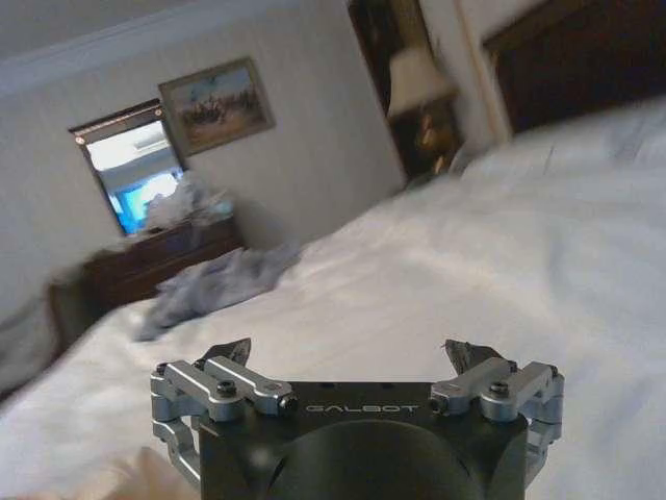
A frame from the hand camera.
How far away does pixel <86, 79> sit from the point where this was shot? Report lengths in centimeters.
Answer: About 327.9 centimeters
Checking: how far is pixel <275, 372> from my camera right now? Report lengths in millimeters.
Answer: About 626 millimeters
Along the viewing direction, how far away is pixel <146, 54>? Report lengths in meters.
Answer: About 3.341 meters
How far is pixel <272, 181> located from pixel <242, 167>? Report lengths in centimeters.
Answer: About 28.4 centimeters
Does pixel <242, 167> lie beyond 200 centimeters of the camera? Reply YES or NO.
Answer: YES
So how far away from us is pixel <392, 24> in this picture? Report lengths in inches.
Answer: About 129.8 inches
